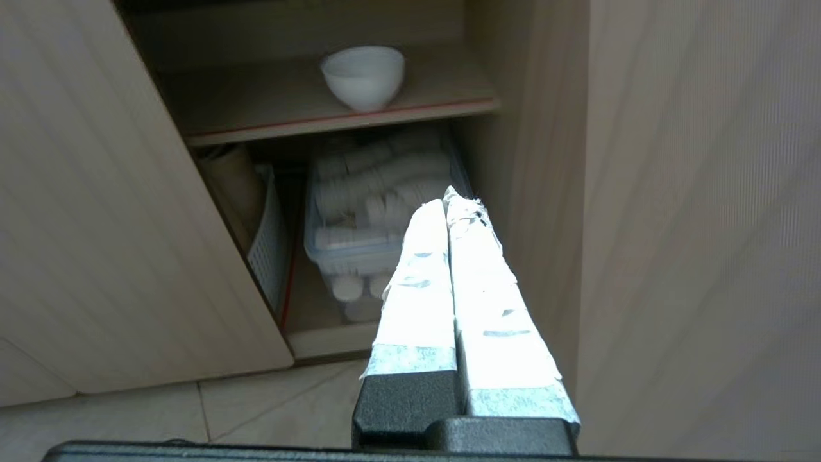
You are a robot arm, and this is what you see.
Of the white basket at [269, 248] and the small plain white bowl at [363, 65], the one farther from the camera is the white basket.
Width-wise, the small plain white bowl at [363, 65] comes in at 0.106m.
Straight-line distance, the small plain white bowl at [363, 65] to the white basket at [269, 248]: 0.409m.
